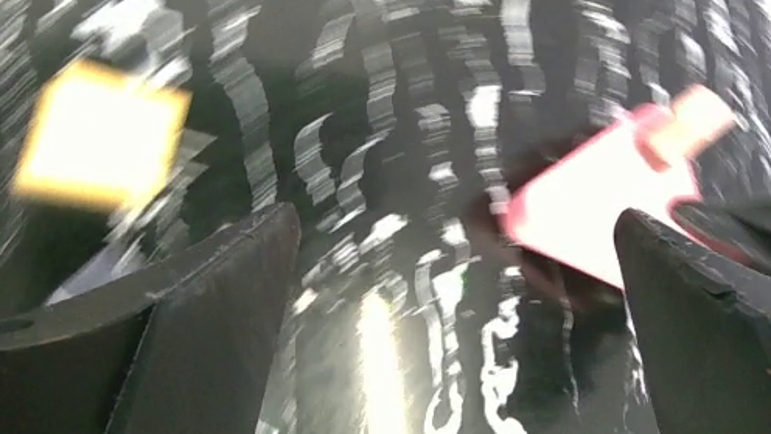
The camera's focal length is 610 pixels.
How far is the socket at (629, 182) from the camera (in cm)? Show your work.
Physical span ≈ 7.4 cm
Opposite edges: (583, 142), (674, 220)
Span in the image = √((674 − 583)² + (220 − 142)²) = 120 px
Depth = focal length × physical span / span in the image = 610 × 7.4 / 120 = 37.6 cm
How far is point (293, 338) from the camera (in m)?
0.27
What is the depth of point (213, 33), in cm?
28.2
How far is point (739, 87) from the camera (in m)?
0.55
